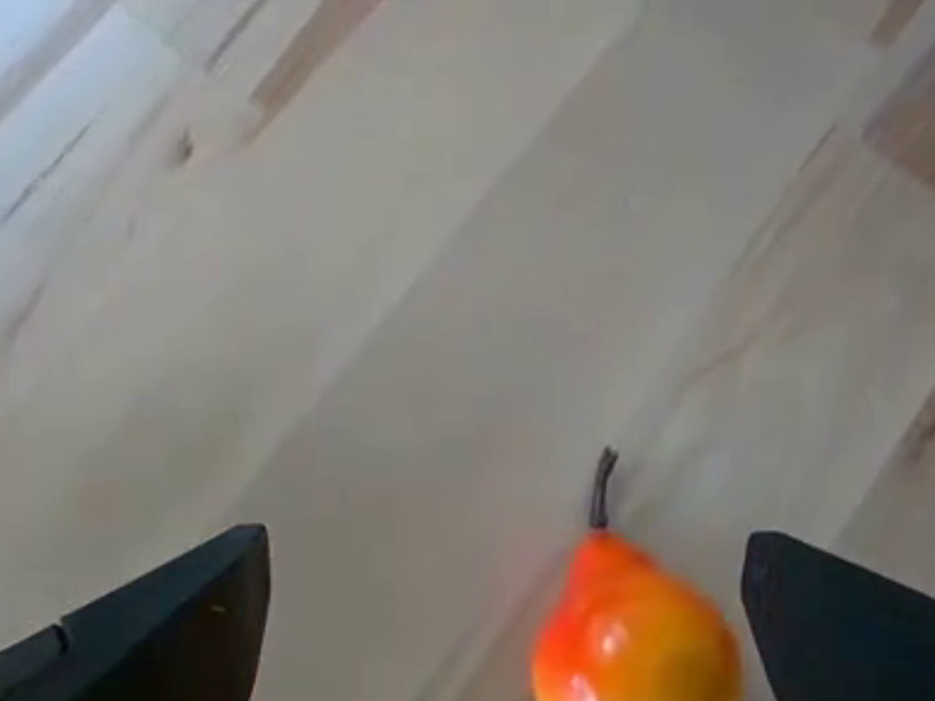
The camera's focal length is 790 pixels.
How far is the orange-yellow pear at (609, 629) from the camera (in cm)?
11.7
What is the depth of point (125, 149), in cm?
15.3
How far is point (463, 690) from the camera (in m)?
0.133
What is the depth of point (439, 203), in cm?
15.1
